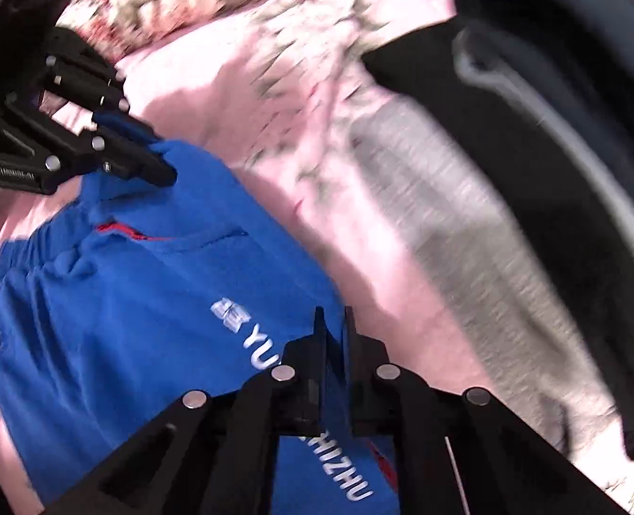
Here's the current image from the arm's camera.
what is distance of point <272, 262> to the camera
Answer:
12.5 cm.
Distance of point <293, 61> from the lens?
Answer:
18.3 cm.
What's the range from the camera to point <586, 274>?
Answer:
6.3 cm.
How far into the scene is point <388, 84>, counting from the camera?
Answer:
10.5 cm.
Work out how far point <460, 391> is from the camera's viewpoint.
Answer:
12.2 cm.
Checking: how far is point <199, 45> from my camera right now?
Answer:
20.3 cm.
